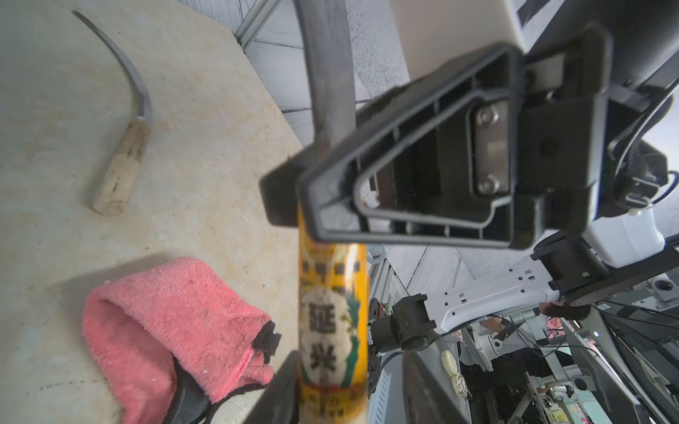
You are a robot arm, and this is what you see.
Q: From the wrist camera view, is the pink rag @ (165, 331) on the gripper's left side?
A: yes
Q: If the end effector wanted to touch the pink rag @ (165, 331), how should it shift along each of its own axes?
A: left 145 mm / down 68 mm / forward 70 mm
